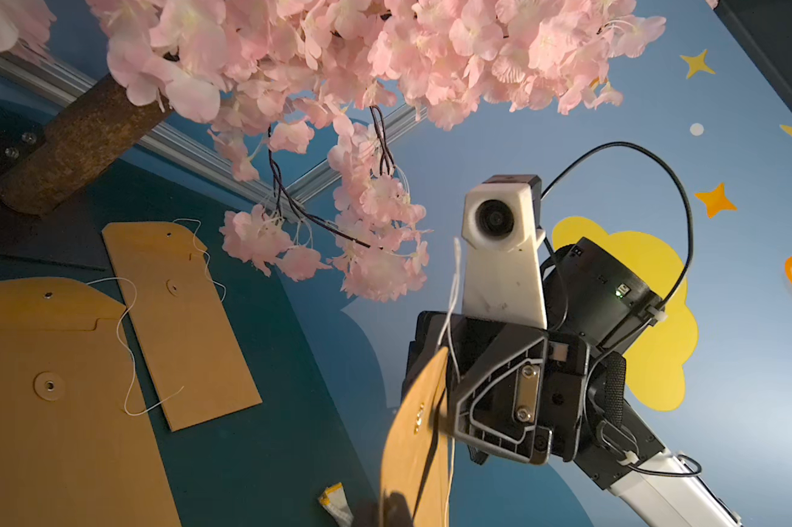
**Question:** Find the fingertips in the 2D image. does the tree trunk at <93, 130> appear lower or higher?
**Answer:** higher

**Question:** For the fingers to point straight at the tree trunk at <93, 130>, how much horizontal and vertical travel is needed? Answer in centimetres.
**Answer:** 24.4 left / 3.2 up

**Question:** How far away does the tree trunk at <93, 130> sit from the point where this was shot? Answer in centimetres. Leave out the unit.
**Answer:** 34.9

